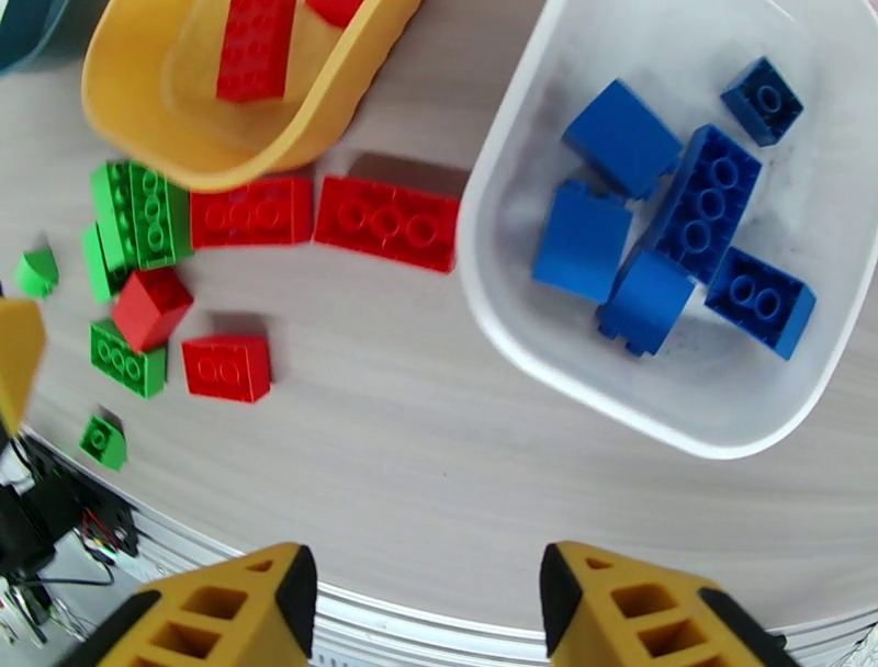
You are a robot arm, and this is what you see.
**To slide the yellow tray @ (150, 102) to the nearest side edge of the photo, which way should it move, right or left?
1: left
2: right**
1

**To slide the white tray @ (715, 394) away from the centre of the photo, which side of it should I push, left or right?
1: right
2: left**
2

